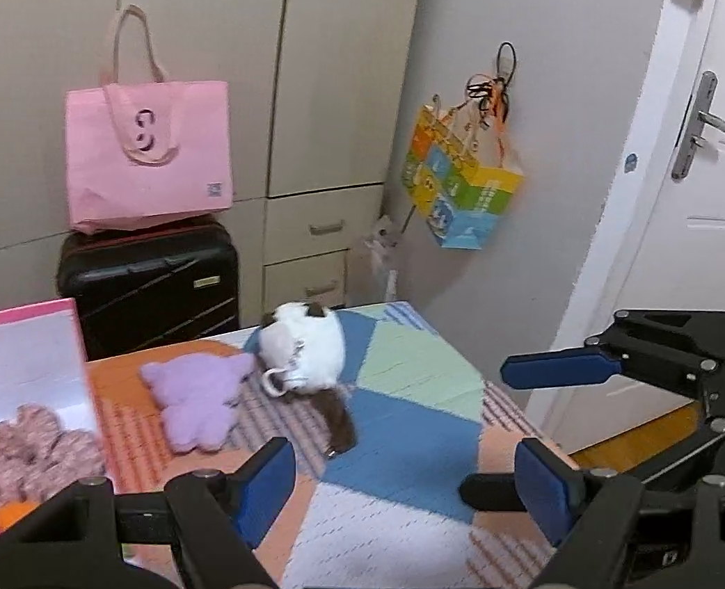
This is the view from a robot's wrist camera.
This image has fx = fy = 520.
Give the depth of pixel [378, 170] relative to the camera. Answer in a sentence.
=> The camera sees pixel [378, 170] at a depth of 134.8 cm.
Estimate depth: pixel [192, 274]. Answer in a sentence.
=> The estimated depth of pixel [192, 274] from the camera is 92.8 cm.
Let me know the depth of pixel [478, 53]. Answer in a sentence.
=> In camera coordinates, pixel [478, 53] has a depth of 102.1 cm.
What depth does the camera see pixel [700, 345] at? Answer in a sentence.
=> Relative to the camera, pixel [700, 345] sits at a depth of 19.8 cm.
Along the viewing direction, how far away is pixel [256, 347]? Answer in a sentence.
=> From the lens, pixel [256, 347] is about 51.5 cm away.
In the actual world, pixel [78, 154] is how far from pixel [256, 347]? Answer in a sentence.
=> The real-world distance between pixel [78, 154] and pixel [256, 347] is approximately 58.4 cm.
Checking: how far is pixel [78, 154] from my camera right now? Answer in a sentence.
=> The depth of pixel [78, 154] is 80.7 cm.
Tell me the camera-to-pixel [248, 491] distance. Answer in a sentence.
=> Along the camera's viewing axis, pixel [248, 491] is 10.9 cm out.
